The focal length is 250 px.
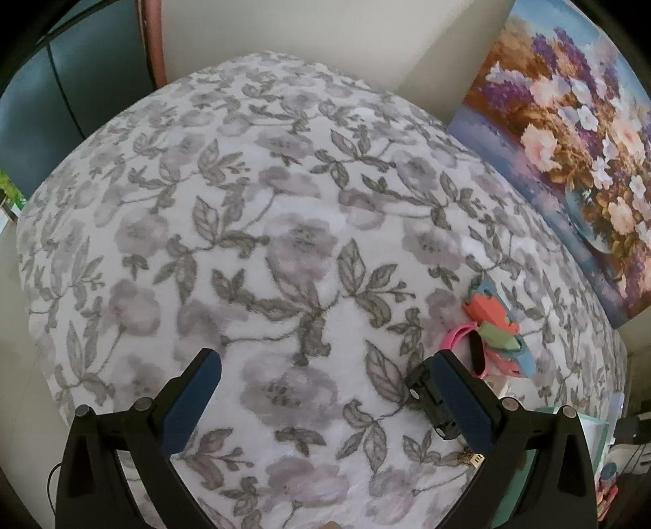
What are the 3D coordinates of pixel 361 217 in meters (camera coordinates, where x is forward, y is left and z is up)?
(0.230, -0.035, 0.059)

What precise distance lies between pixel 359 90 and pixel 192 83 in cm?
32.8

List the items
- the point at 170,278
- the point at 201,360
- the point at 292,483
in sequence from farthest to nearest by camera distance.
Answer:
the point at 170,278, the point at 292,483, the point at 201,360

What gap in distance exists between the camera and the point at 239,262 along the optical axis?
0.204m

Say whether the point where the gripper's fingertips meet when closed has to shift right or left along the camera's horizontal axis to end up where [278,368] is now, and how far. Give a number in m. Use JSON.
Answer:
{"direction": "left", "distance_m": 0.034}

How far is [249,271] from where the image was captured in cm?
20.2

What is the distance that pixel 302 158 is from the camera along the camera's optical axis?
26.0cm

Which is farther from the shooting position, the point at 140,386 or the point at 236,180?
the point at 236,180

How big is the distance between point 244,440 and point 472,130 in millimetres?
509

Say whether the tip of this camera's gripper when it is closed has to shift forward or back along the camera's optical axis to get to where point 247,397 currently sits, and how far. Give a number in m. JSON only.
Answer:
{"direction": "forward", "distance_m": 0.034}

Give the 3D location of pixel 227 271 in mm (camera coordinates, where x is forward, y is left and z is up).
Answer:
(199, 81, 7)

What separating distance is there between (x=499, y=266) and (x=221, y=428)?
326 mm

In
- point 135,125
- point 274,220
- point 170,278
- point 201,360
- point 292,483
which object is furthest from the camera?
point 135,125

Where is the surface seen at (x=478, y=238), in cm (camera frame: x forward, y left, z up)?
(25.5, -18.3, 4.9)

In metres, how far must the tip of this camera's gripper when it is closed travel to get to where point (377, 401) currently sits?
0.087

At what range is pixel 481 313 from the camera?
0.201 meters

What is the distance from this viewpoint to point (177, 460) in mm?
133

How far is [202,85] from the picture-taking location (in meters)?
0.322

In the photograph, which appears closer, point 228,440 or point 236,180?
point 228,440

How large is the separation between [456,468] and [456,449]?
0.022 meters

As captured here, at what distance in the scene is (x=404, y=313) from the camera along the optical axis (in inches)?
8.16

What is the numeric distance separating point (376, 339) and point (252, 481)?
15.4 cm

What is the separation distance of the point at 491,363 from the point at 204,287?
0.908 feet

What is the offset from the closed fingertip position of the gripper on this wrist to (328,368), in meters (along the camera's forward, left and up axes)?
(0.052, -0.003, -0.032)

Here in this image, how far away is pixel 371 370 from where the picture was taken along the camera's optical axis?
0.610ft

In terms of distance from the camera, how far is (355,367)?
0.607 ft

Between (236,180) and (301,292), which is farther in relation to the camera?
(236,180)
